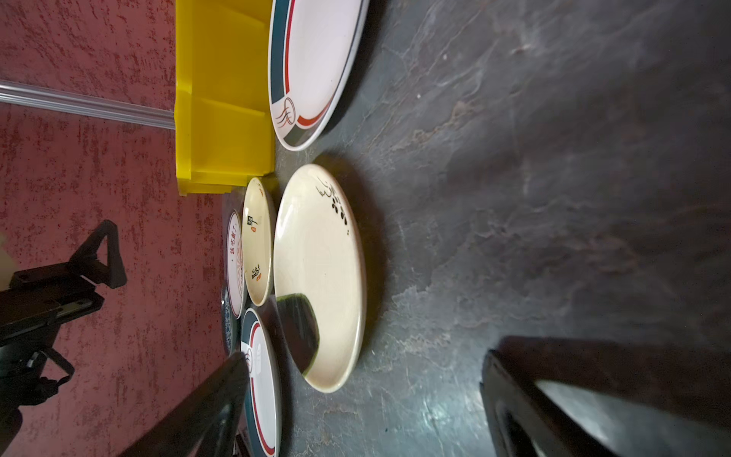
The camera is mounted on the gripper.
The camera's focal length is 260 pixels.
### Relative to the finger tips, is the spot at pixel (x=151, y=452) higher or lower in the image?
lower

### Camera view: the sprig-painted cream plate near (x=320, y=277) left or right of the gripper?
left

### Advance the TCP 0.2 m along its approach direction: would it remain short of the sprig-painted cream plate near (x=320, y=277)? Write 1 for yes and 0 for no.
0

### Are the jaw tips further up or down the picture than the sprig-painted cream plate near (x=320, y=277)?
down

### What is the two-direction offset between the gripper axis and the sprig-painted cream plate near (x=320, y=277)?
0.031 m to the left / 0.045 m down

